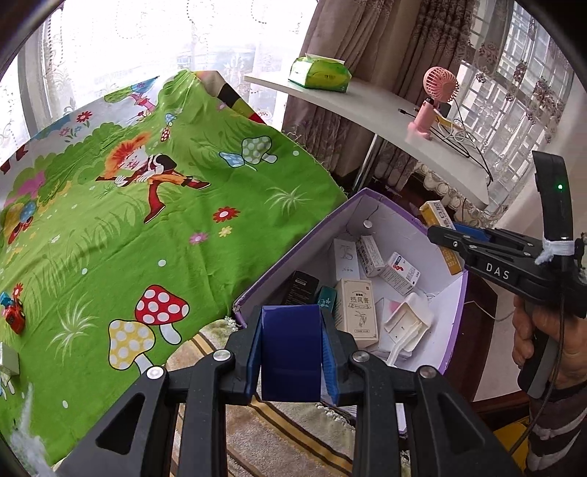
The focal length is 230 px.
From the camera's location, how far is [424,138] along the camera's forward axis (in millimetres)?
394

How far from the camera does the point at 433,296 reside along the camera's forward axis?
0.38 meters

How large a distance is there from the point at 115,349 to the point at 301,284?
25.6 cm

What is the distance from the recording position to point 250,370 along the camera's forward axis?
7.4cm

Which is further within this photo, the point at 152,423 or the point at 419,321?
the point at 419,321

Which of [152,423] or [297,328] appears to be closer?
[152,423]

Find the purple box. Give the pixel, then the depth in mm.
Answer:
[293, 252], 271 mm

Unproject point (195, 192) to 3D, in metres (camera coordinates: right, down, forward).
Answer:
(-0.138, -0.090, 0.304)

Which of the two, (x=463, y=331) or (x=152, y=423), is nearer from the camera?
(x=152, y=423)

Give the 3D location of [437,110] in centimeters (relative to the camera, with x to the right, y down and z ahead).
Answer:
(33.3, -32.4, 35.1)

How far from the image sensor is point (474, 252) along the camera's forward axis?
12.5 centimetres

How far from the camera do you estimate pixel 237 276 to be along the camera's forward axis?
234 mm

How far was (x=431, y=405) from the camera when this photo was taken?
0.05 m

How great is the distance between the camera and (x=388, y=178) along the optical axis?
4.417 feet

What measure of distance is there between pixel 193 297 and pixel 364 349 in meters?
0.24

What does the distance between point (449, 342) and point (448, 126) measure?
0.75 meters

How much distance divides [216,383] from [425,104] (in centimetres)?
58.0

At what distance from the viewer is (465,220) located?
1.20 metres

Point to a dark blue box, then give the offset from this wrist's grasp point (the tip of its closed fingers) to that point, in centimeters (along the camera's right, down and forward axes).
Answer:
(291, 363), offset (0.1, 1.5, -3.5)
